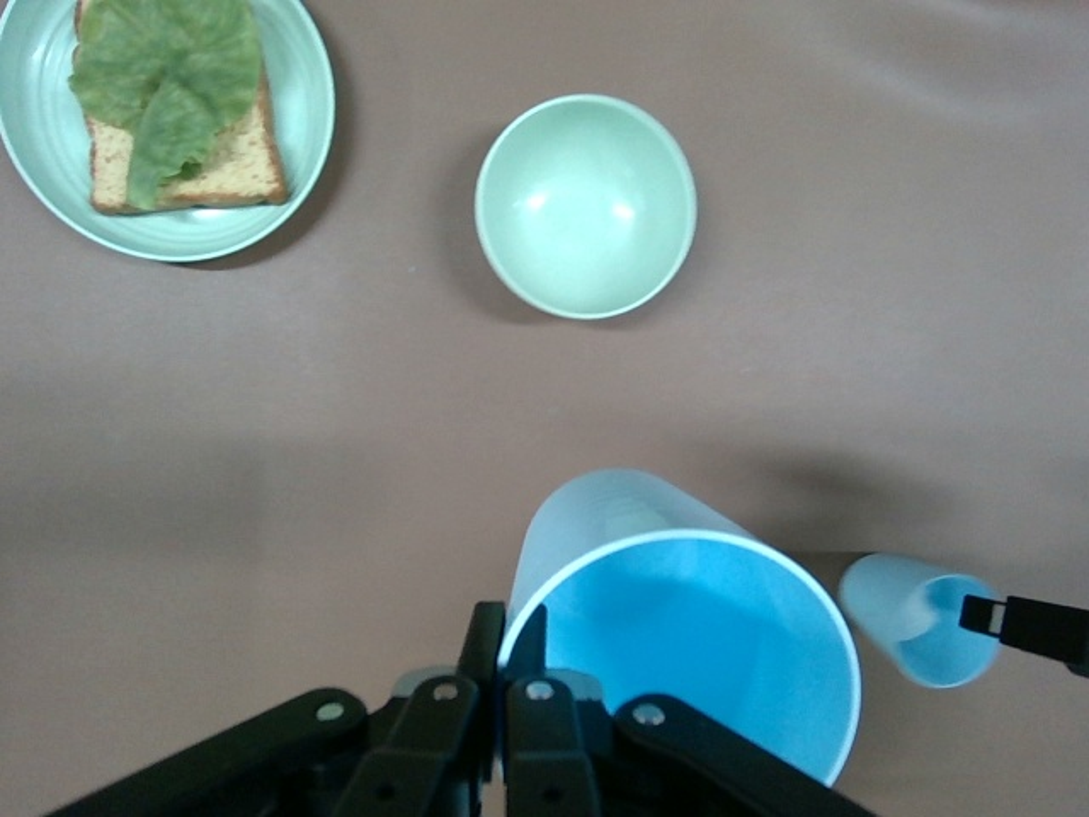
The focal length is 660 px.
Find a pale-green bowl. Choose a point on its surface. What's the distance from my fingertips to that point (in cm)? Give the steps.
Where the fingertips would meet: pixel (508, 665), depth ≈ 16.4 cm
Pale-green bowl: pixel (584, 186), depth ≈ 44.4 cm
Forward = object depth - fingertip depth = 44.4 - 16.4 = 28.0 cm
Right of the fingertips ≈ 3.4 cm
Down from the fingertips ≈ -21.7 cm
Total distance = sqrt(forward^2 + right^2 + down^2) = sqrt(28.0^2 + 3.4^2 + (-21.7)^2) = 35.6 cm
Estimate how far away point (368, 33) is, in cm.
43.2
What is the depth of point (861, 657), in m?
0.51
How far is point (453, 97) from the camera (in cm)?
44.2
